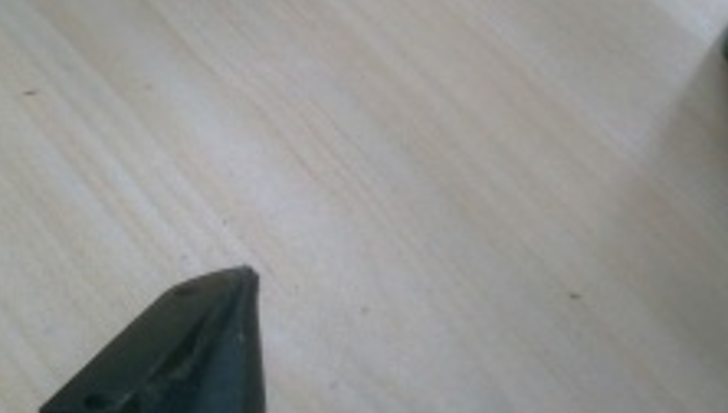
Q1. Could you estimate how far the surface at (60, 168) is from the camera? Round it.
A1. 16 centimeters

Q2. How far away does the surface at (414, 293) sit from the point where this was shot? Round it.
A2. 15 centimeters

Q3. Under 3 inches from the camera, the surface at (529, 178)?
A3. no

